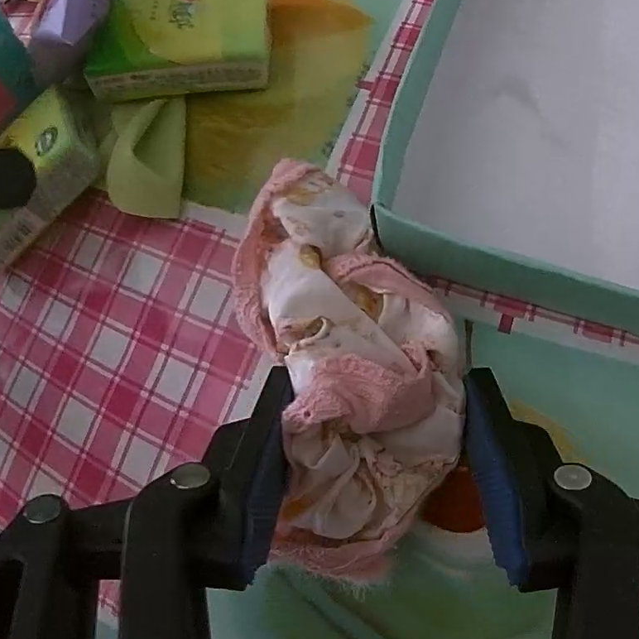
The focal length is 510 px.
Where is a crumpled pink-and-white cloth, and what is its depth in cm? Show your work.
Position in the image: (357, 350)
Endpoints: (289, 375), (463, 348)
Apparent size = sqrt((463 - 289)^2 + (375 - 348)^2) = 176 px
True size ≈ 3.9 cm
Distance from the camera = focal length * true size / apparent size = 510 * 3.9 / 176 = 11.3 cm
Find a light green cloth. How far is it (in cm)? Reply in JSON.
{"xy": [146, 159], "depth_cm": 15.4}
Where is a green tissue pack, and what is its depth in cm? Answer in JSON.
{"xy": [184, 35], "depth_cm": 15.0}
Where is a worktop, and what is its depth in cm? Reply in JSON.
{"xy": [101, 350], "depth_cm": 14.1}
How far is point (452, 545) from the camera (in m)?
0.112
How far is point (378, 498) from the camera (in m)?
0.100
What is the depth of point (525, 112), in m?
0.156
